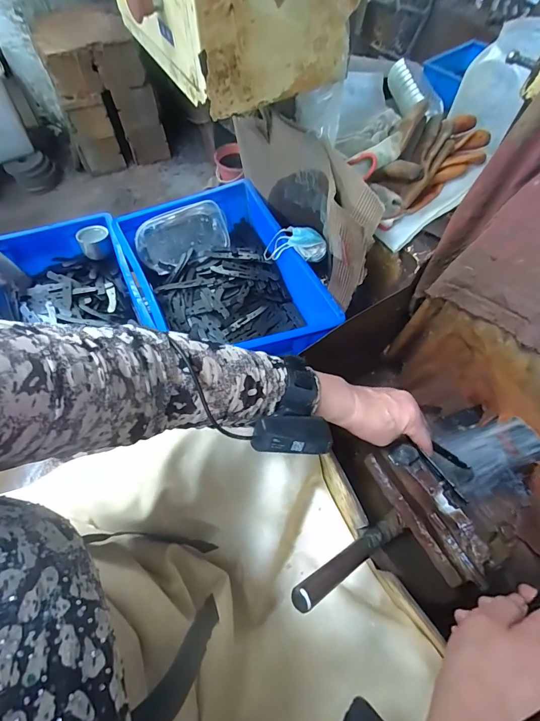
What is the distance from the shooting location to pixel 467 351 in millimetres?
477

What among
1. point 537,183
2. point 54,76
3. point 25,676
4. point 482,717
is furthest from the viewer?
point 54,76

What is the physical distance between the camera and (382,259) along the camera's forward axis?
598 mm

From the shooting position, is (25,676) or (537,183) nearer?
(25,676)

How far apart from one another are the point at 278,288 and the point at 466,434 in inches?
17.51

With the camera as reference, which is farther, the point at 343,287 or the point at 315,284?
the point at 315,284

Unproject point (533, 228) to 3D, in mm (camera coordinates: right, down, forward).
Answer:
(273, -136, 376)

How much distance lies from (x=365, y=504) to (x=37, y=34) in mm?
2379

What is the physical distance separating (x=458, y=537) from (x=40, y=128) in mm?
2584

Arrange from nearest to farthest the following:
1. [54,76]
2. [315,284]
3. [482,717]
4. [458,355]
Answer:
[482,717] → [458,355] → [315,284] → [54,76]

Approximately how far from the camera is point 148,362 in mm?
259

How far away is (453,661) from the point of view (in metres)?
0.282

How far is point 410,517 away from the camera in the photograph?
1.309ft

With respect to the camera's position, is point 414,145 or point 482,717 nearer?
point 482,717

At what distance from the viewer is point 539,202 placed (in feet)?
1.218

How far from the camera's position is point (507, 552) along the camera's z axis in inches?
18.80

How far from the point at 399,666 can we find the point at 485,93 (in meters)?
0.773

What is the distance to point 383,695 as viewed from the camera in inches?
12.98

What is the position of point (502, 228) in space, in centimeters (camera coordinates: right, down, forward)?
(25.3, -14.4, 39.4)

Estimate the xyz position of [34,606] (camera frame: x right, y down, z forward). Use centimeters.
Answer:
(-11.4, 11.9, 17.5)

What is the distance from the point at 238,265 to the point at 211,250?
0.069 metres

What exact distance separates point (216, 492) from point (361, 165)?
19.18 inches

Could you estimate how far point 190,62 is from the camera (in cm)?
40.1
